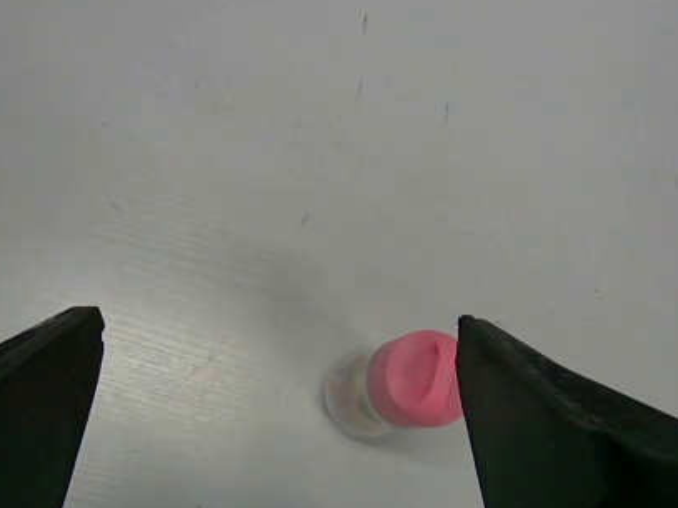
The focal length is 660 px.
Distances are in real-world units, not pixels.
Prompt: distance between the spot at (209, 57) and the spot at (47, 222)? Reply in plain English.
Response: roughly 151 millimetres

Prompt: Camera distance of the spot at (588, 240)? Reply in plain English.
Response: Its depth is about 460 millimetres.

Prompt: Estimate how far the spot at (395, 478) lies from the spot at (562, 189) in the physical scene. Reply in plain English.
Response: approx 230 millimetres

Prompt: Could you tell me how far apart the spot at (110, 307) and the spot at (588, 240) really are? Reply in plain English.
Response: It's about 319 millimetres.

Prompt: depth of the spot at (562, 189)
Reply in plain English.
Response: 466 millimetres.

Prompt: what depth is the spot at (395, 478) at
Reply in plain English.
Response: 387 millimetres, roughly.

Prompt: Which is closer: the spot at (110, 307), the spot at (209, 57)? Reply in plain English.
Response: The spot at (110, 307), it seems.

